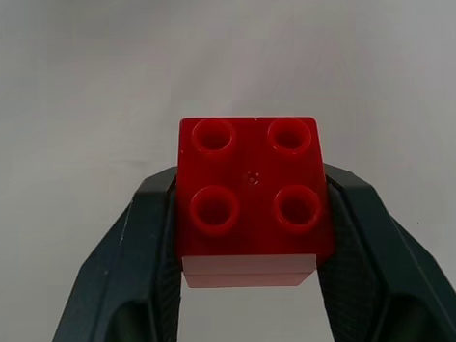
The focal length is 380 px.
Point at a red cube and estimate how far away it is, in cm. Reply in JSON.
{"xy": [252, 197], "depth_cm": 7.8}
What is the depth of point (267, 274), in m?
0.09
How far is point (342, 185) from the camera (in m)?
0.08
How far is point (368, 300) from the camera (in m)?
0.06
